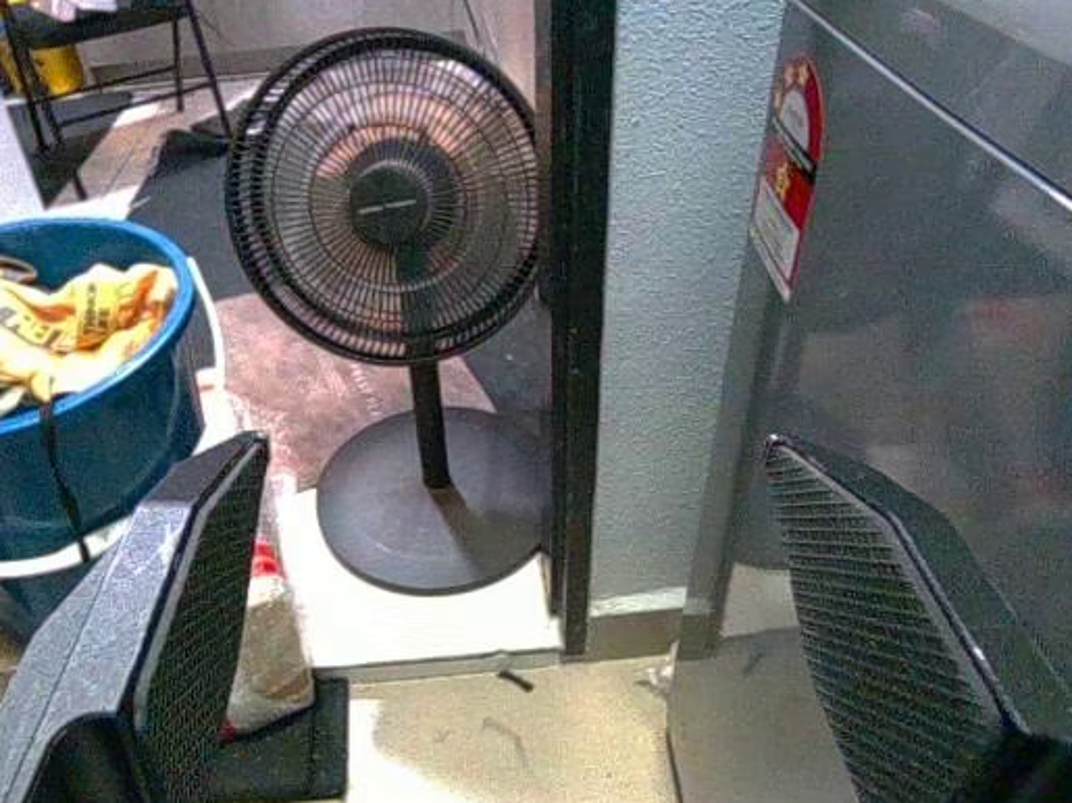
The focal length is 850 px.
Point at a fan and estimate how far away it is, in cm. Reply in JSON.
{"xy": [379, 182], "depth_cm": 80.6}
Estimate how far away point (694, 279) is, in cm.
65.8
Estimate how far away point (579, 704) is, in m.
0.892
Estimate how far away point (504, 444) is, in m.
1.134
